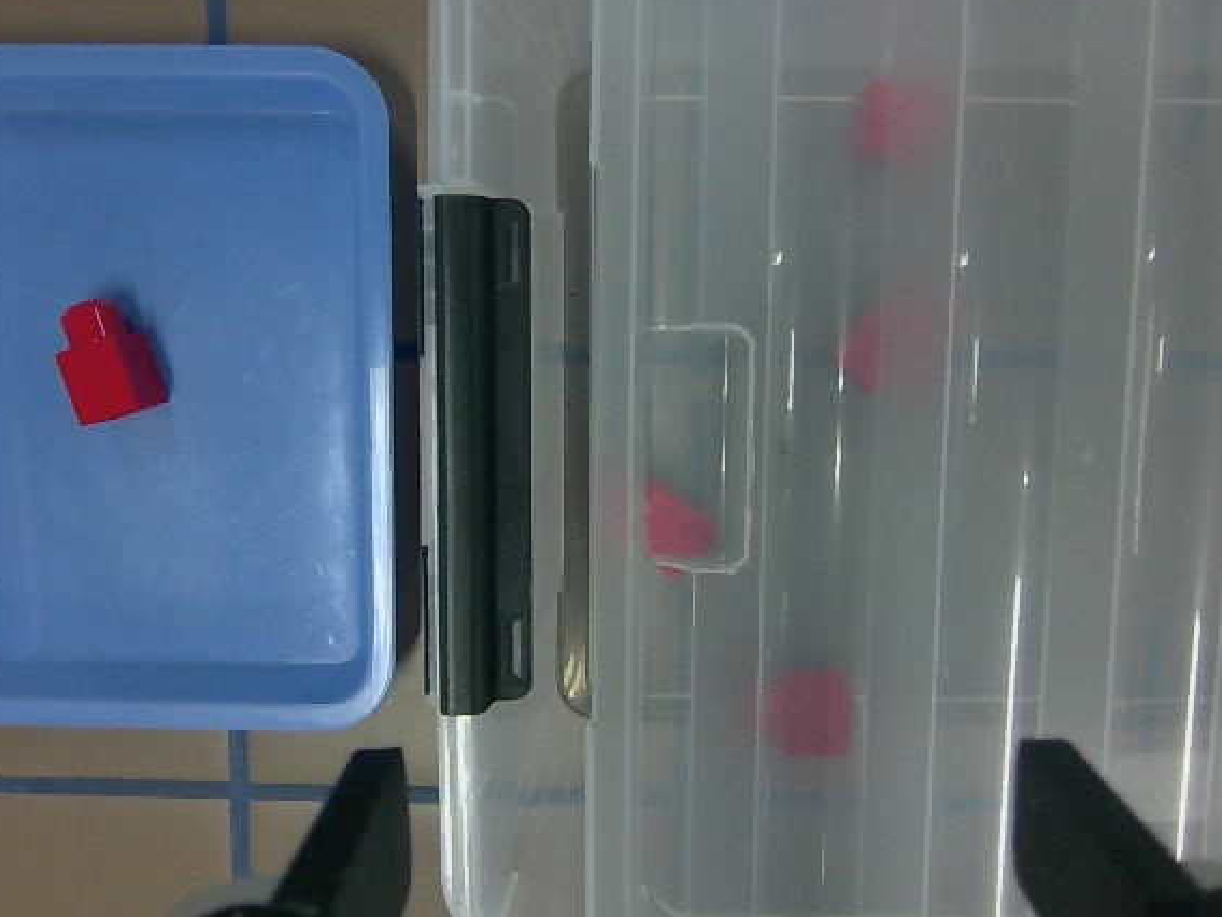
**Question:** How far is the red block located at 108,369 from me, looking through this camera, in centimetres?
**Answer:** 48.1 cm.

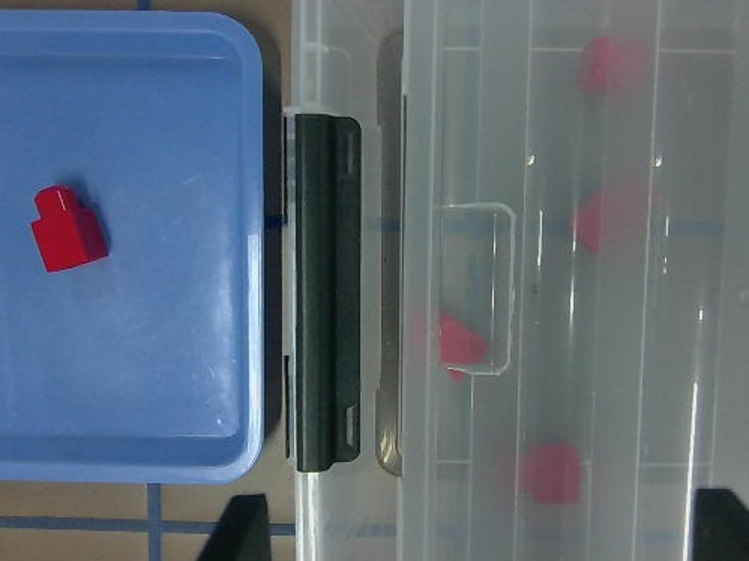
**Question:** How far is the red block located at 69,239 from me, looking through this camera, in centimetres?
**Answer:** 48.7 cm.

